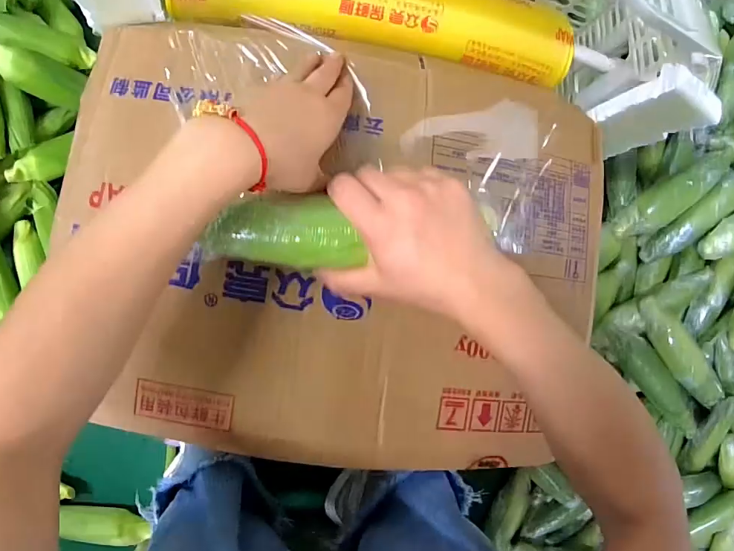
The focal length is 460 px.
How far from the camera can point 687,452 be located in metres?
0.59

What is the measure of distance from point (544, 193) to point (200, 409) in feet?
1.13

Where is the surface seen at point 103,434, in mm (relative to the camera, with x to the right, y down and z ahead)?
(-381, 244, 569)

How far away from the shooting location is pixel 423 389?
0.36 m

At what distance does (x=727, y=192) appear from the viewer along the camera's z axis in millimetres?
548

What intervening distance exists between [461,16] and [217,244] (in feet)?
1.02

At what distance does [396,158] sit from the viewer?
1.228ft

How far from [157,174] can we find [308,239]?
4.38 inches

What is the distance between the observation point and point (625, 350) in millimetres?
585

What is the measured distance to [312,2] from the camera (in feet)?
1.21

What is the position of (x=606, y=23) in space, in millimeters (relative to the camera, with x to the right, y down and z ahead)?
(287, -282, 420)

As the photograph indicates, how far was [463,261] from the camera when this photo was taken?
287 mm

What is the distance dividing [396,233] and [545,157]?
206 millimetres

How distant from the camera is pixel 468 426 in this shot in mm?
367

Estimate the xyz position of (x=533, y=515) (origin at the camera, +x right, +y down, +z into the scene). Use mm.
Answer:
(275, 385, 632)

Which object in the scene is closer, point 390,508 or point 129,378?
point 129,378

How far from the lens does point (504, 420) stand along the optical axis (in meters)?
0.38

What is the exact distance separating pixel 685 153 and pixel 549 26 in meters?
0.39

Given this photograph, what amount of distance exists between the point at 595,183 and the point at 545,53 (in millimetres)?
141
